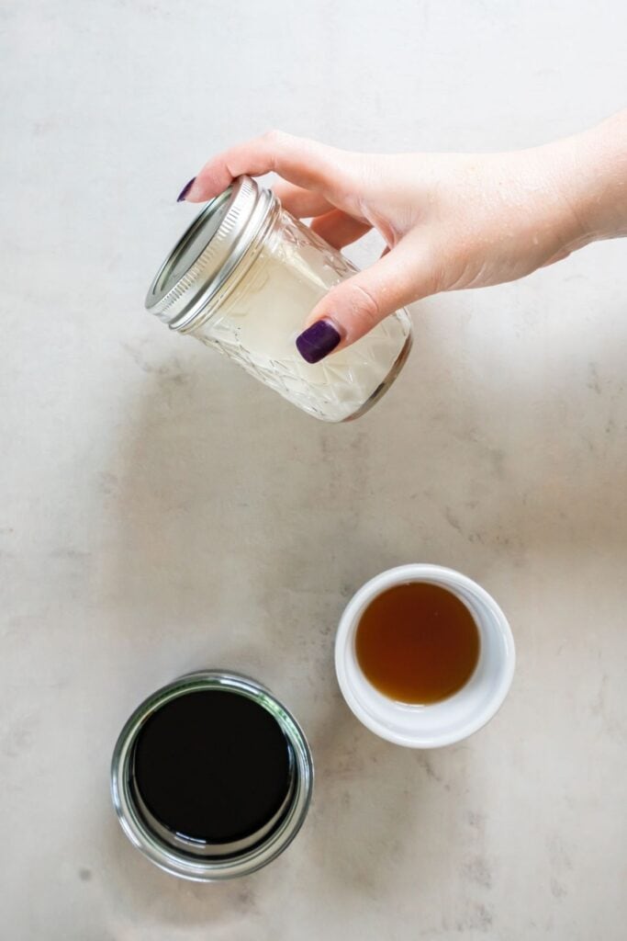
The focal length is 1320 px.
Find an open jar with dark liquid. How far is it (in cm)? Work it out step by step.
Pixel: (210, 777)
Opposite edges: (199, 880), (224, 672)
Size in pixels = √((224 − 199)² + (880 − 672)²) = 209 px
Actual size ≈ 9.9 cm
Distance = focal length × actual size ÷ size in pixels = 1320 × 9.9 ÷ 209 = 62.5 cm
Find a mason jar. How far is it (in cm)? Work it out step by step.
Pixel: (272, 304)
Opposite edges: (187, 231), (379, 396)
Size in pixels = √((379 − 187)² + (396 − 231)²) = 253 px
Actual size ≈ 10.7 cm
Distance = focal length × actual size ÷ size in pixels = 1320 × 10.7 ÷ 253 = 55.8 cm
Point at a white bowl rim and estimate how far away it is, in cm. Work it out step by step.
Pixel: (348, 651)
Opposite edges: (391, 569), (453, 743)
Size in pixels = √((453 − 391)² + (743 − 569)²) = 185 px
Actual size ≈ 8.5 cm
Distance = focal length × actual size ÷ size in pixels = 1320 × 8.5 ÷ 185 = 60.6 cm
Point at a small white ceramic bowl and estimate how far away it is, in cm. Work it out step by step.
Pixel: (451, 708)
Opposite edges: (360, 719), (501, 611)
Size in pixels = √((501 − 360)² + (719 − 611)²) = 178 px
Actual size ≈ 8.3 cm
Distance = focal length × actual size ÷ size in pixels = 1320 × 8.3 ÷ 178 = 61.6 cm
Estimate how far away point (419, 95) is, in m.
0.65
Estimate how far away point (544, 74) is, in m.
0.66
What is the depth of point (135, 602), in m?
0.65
